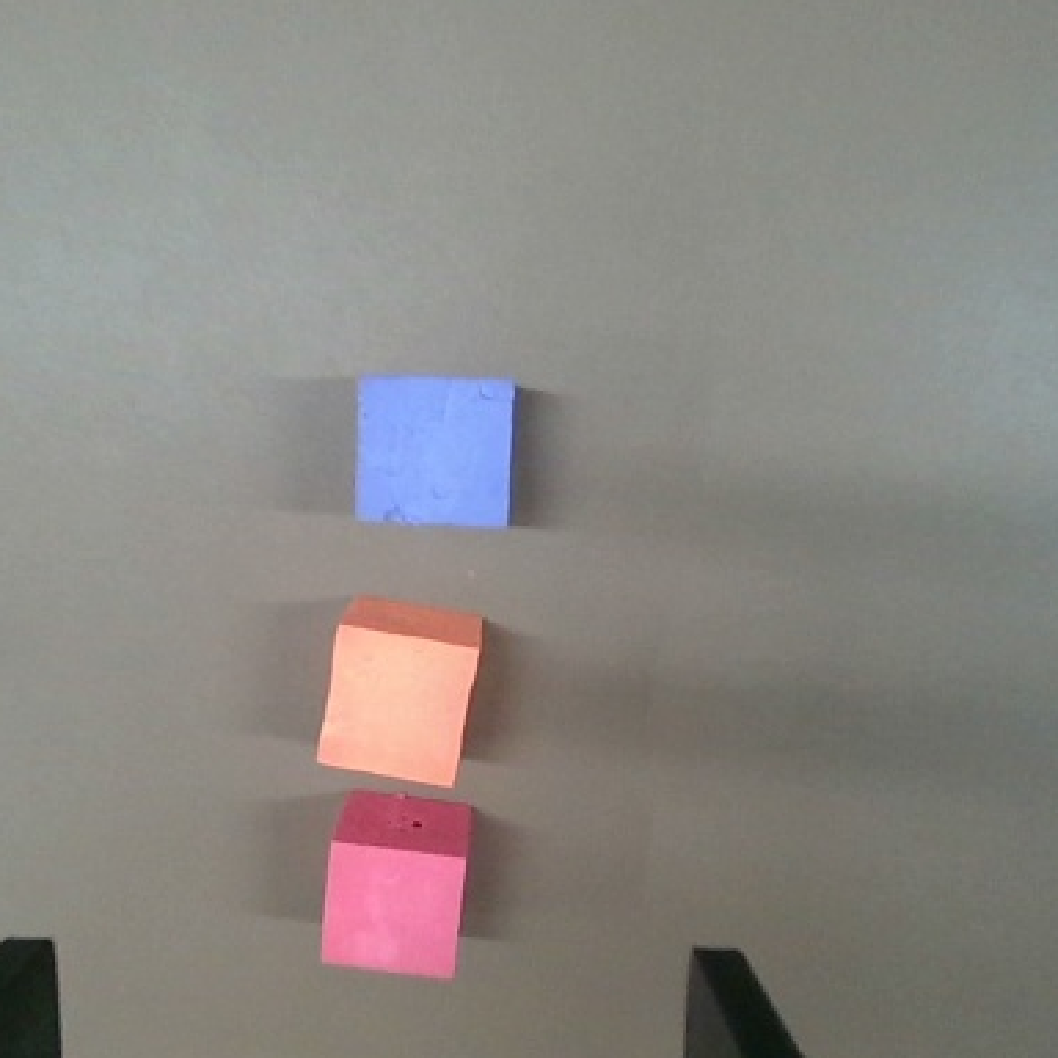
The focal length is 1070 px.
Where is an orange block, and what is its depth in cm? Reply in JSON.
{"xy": [406, 659], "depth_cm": 45.0}
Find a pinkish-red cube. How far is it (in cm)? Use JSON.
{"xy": [398, 855], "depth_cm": 46.5}
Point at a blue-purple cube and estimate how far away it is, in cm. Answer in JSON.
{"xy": [436, 433], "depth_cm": 42.7}
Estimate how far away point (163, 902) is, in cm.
54.0
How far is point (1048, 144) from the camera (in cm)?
44.7
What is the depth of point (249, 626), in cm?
50.9
